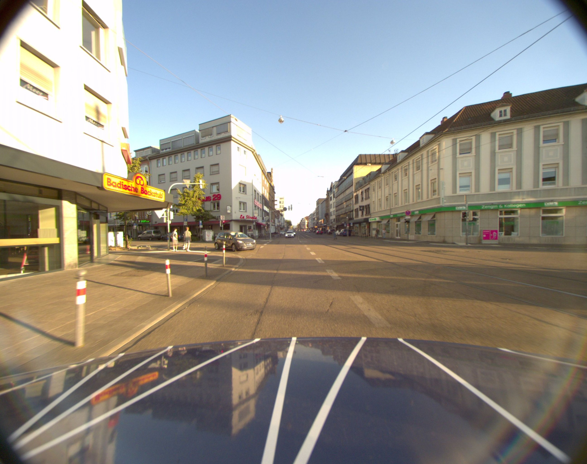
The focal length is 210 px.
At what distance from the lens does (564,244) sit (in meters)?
17.6

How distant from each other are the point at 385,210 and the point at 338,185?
128 ft

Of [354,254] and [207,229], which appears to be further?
[207,229]

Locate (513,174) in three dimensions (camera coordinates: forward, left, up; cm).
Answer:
(1908, -2026, 553)

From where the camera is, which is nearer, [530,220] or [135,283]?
[135,283]

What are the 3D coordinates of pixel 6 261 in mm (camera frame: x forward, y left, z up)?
(8463, 11828, -1129)

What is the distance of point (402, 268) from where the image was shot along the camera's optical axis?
315 inches

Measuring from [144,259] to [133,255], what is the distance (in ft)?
9.04

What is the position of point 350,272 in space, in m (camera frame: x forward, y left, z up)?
(7.50, -2.04, -1.39)

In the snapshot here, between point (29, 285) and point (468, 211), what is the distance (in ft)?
88.2

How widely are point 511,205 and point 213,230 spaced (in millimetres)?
36774

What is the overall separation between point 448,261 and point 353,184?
1861 inches

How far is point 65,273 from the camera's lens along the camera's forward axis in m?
6.81

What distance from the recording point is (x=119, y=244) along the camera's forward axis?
18.9 meters

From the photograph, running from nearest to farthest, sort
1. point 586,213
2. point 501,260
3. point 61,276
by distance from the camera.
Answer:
point 61,276 → point 501,260 → point 586,213

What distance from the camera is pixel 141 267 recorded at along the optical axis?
843cm

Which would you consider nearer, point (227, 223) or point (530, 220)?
point (530, 220)

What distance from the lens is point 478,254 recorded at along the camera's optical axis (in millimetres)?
11843

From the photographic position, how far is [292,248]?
57.7 ft

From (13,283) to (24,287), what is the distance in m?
0.51

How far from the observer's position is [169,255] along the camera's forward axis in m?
13.0

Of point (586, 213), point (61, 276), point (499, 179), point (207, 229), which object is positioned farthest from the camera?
point (207, 229)

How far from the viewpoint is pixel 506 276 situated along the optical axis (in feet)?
21.4
